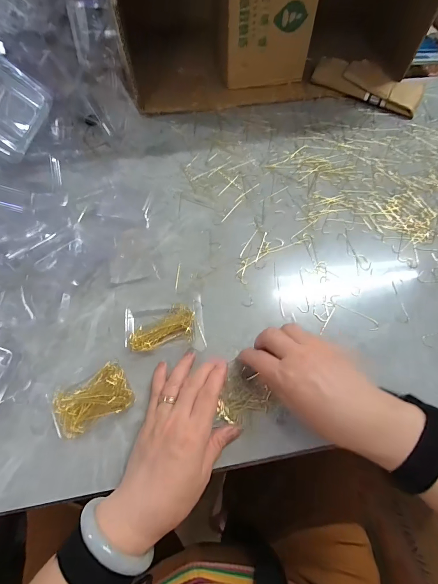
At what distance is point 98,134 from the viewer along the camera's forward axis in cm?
53.0

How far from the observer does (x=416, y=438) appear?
23.0 cm

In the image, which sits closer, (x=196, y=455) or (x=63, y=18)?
(x=196, y=455)

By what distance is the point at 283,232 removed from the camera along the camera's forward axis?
43.6 cm

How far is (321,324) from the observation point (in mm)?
373

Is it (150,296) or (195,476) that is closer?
(195,476)

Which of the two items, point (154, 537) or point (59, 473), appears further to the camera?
point (59, 473)

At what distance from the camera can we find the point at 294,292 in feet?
1.285

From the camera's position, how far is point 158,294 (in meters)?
0.386

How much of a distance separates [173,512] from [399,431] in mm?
186

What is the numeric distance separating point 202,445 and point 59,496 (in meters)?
0.145

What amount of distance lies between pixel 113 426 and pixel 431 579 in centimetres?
63.5

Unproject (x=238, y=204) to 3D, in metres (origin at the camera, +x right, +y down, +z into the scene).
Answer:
(0.028, -0.129, 0.461)

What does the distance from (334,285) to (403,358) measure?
0.373 ft

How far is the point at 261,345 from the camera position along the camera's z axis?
0.319 metres

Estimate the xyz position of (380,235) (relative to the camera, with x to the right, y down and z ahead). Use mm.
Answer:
(230, -80, 444)

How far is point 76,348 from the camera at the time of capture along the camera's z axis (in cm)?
35.2

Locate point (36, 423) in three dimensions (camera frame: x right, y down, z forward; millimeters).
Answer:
(-183, 132, 314)

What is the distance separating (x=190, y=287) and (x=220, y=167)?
0.221 m

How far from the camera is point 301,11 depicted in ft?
1.659

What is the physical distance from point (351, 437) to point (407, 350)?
0.167 metres

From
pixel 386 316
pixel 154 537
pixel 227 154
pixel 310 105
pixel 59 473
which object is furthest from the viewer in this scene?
pixel 310 105

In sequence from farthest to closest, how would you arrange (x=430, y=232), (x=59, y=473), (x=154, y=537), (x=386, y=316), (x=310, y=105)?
(x=310, y=105), (x=430, y=232), (x=386, y=316), (x=59, y=473), (x=154, y=537)
